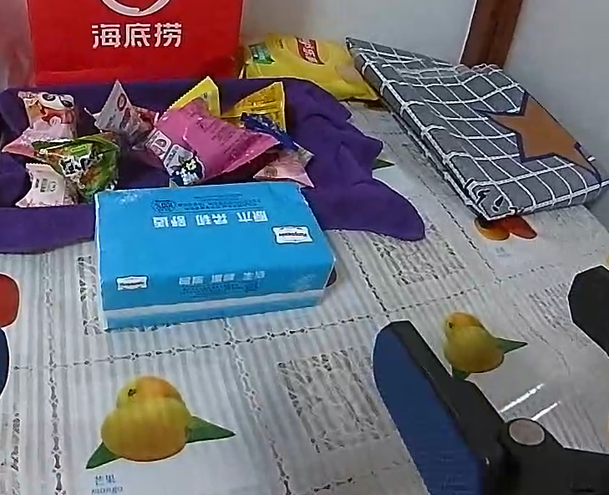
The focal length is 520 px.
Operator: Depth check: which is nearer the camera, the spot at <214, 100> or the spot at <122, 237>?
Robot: the spot at <122, 237>
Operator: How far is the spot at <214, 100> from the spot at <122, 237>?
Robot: about 187 millimetres
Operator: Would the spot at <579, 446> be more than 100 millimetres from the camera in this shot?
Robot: yes
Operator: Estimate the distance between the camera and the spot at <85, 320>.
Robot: about 329 millimetres
